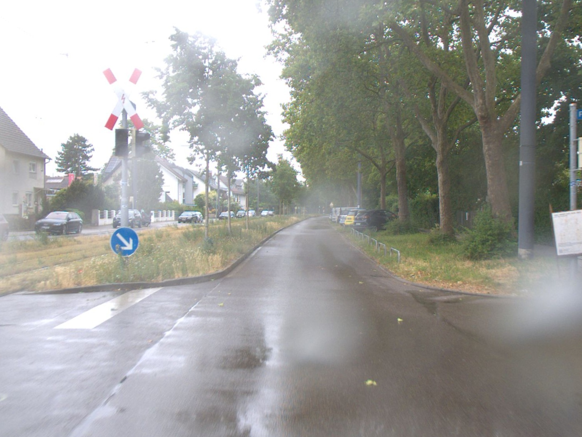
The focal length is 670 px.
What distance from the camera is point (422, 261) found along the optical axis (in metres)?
20.0

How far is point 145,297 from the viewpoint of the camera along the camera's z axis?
14117 millimetres

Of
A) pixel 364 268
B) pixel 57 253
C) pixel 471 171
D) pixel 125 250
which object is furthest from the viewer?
pixel 471 171

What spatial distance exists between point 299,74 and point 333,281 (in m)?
16.4

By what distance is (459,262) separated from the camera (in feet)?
62.4

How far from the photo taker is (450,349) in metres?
7.71

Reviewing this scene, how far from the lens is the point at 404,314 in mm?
10454

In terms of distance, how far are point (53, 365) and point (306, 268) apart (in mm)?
7909

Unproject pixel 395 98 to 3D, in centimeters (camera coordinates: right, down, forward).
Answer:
(595, -651, 3810)

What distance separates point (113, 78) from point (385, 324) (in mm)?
8029

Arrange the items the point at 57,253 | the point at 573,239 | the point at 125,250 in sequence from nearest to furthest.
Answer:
the point at 573,239 < the point at 125,250 < the point at 57,253

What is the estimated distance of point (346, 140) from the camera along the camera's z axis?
4774 cm

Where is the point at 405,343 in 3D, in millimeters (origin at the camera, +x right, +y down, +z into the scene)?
(1336, 1389, 7863)

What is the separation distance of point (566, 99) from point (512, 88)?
3.29 metres

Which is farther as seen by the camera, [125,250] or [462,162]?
[462,162]

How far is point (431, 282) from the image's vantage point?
15984 mm

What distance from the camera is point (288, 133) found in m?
51.8

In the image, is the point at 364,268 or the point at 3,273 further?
the point at 364,268

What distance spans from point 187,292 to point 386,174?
39.2 meters

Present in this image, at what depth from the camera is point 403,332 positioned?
8830mm

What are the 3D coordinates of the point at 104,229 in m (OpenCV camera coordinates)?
(-3.85, 0.22, 14.09)

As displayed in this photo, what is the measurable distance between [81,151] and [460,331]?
877 centimetres

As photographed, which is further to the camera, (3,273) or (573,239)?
(3,273)
